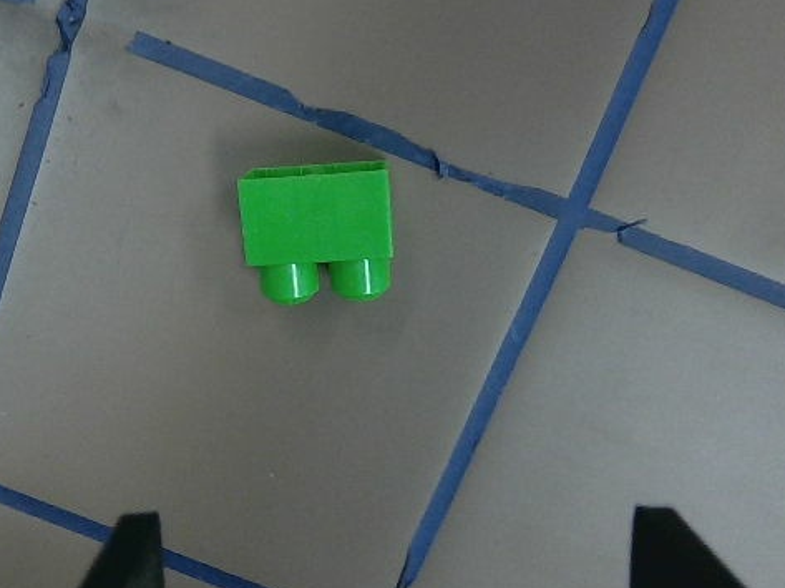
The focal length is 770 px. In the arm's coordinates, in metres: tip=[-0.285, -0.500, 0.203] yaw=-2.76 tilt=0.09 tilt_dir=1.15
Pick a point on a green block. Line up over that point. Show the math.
Green block: at (307, 216)
Where the gripper would land: (391, 309)
Gap right in the picture ≈ -0.034 m
Gap up in the picture ≈ 0.048 m
Picture right, in the arm's axes = (cos(yaw), sin(yaw)) = (cos(-2.76), sin(-2.76)) = (-0.928, -0.372)
Picture up, in the arm's axes = (-sin(yaw), cos(yaw)) = (0.372, -0.928)
Move = gap right · picture right + gap up · picture up = -0.034 · (-0.928, -0.372) + 0.048 · (0.372, -0.928) = (0.049, -0.032) m
Target = tip + move = (-0.285, -0.500) + (0.049, -0.032) = (-0.236, -0.532) m
Length of the move = √(0.049² + (-0.032)²) = 0.059 m
Lined up already (within 0.02 m)? 0.059 ≥ 0.02, so no
